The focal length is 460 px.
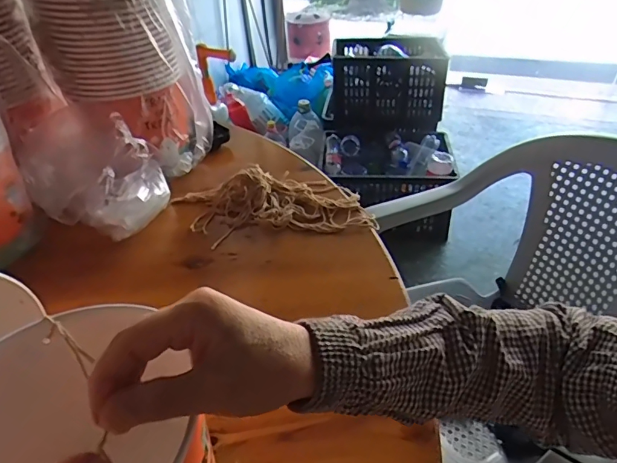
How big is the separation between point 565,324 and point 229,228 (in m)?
0.420

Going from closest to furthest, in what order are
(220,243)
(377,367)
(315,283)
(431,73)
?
(377,367) < (315,283) < (220,243) < (431,73)

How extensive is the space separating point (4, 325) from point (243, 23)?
244.1cm

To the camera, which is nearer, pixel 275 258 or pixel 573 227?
pixel 275 258

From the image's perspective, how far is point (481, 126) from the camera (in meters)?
2.445

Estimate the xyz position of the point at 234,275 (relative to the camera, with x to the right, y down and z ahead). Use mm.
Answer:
(-86, 51, 546)

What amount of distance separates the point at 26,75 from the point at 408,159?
1.250 metres

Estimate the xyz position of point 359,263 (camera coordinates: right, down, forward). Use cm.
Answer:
(6.2, 3.9, 54.5)

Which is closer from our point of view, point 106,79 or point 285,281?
point 285,281

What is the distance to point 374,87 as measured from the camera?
1.725 metres

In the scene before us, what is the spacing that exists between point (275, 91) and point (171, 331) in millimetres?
2304

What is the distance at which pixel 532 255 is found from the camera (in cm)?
89.7

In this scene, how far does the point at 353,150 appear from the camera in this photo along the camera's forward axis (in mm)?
1673

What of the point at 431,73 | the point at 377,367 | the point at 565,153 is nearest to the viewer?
the point at 377,367

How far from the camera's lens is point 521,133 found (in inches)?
97.05

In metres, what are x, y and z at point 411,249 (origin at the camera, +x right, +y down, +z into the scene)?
(0.373, 0.064, 1.624)

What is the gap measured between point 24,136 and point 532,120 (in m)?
2.621

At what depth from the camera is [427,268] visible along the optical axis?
1599mm

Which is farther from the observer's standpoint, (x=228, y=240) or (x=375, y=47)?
(x=375, y=47)

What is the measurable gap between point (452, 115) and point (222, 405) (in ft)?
8.194

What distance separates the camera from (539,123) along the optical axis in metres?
2.561

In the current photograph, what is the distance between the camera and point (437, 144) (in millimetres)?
1654

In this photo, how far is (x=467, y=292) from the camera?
3.229 ft
